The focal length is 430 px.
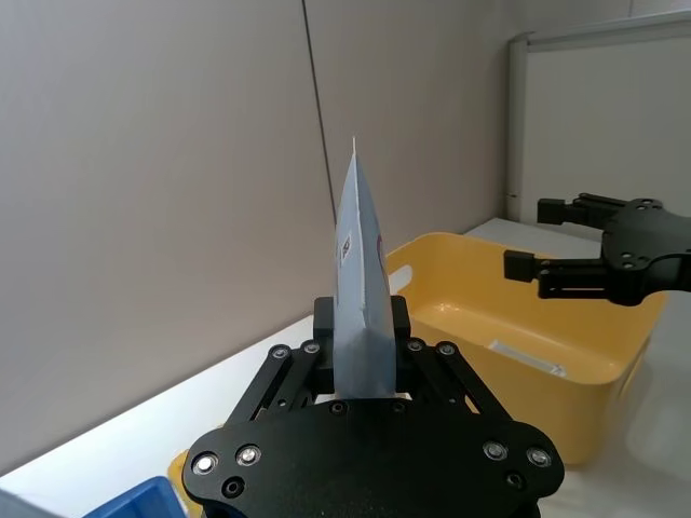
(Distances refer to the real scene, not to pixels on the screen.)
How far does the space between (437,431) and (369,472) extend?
22 millimetres

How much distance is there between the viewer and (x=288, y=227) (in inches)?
22.40

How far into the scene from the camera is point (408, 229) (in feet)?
2.437

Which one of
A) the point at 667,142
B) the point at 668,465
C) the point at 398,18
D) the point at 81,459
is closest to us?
the point at 668,465

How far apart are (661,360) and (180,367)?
0.578 m

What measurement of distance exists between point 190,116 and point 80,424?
0.362 metres

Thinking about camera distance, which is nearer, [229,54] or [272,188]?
[229,54]

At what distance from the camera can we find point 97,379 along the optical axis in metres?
0.467

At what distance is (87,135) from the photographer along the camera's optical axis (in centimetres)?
38.6

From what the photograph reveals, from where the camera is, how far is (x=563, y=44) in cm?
70.7

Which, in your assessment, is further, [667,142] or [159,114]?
[667,142]

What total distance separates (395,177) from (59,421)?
54.2 centimetres

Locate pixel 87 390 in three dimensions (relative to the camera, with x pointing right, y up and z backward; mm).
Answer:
(-283, -144, -463)

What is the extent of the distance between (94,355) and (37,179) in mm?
193

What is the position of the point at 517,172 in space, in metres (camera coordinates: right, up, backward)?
(0.355, 0.180, -0.870)

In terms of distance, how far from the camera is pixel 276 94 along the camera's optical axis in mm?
498

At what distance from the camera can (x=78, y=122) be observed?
0.379 meters

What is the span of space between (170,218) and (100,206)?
2.70 inches

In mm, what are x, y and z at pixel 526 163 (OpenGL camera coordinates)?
(363, 193, -846)

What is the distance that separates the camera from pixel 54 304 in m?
0.412

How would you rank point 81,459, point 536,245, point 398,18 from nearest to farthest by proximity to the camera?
1. point 81,459
2. point 398,18
3. point 536,245

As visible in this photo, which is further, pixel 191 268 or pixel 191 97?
pixel 191 268

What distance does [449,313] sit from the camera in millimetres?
602
